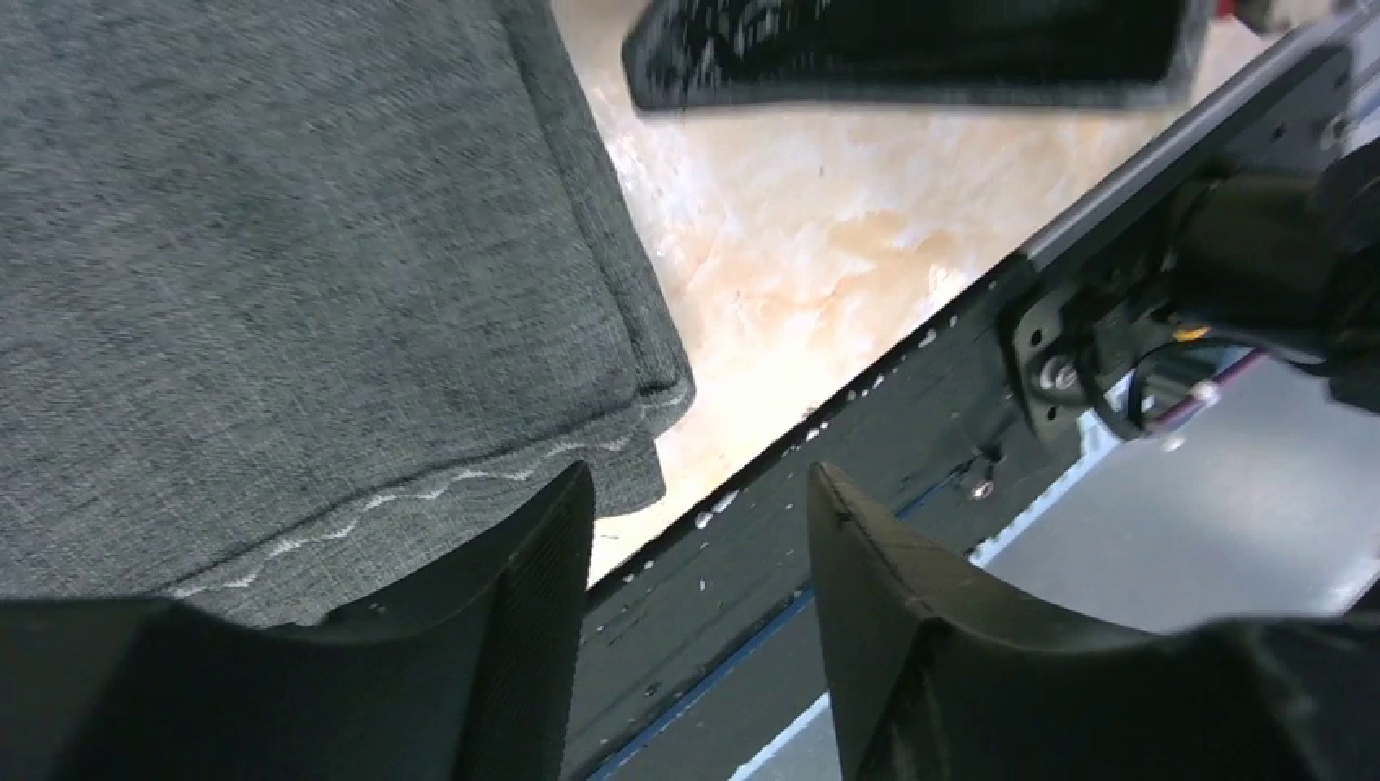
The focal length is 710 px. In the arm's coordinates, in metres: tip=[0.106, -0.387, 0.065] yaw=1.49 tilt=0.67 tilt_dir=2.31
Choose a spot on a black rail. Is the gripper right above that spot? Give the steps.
Black rail: at (910, 422)
Going straight down, the gripper lands at: (629, 414)
Gap right in the picture: about 0.114 m
Gap up in the picture: about -0.034 m
Picture right, in the arm's axes = (cos(yaw), sin(yaw)) = (cos(1.49), sin(1.49)) = (0.081, 0.997)
Picture up, in the arm's axes = (-sin(yaw), cos(yaw)) = (-0.997, 0.081)
Move = gap right * picture right + gap up * picture up = 0.114 * (0.081, 0.997) + (-0.034) * (-0.997, 0.081) = (0.043, 0.111) m
New position = tip + move = (0.106, -0.387) + (0.043, 0.111) = (0.149, -0.276) m
Length of the move = sqrt(0.043^2 + 0.111^2) = 0.119 m
Lined up (within 0.02 m)? 0.119 >= 0.02, so no
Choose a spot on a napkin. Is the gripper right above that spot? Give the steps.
Napkin: at (293, 275)
Going straight down, the gripper lands at: (629, 414)
Gap right in the picture: about -0.069 m
Gap up in the picture: about 0.042 m
Picture right, in the arm's axes = (cos(yaw), sin(yaw)) = (cos(1.49), sin(1.49)) = (0.081, 0.997)
Picture up, in the arm's axes = (-sin(yaw), cos(yaw)) = (-0.997, 0.081)
Move = gap right * picture right + gap up * picture up = -0.069 * (0.081, 0.997) + 0.042 * (-0.997, 0.081) = (-0.047, -0.065) m
New position = tip + move = (0.106, -0.387) + (-0.047, -0.065) = (0.059, -0.452) m
Length of the move = sqrt((-0.047)^2 + (-0.065)^2) = 0.080 m
Lined up (within 0.02 m)? 0.080 >= 0.02, so no
